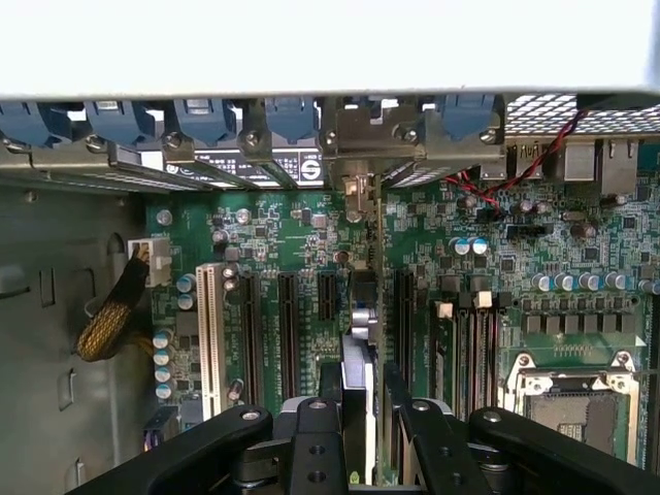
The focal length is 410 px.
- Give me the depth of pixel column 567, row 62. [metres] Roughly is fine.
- Depth: 0.06 metres.
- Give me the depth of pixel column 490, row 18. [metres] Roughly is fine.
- Depth: 0.06 metres.
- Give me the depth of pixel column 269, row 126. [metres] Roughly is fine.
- Depth: 0.09 metres.
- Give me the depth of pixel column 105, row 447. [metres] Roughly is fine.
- Depth: 0.19 metres.
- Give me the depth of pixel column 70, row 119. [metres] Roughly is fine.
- Depth: 0.10 metres.
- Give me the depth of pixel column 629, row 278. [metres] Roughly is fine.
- Depth: 0.22 metres.
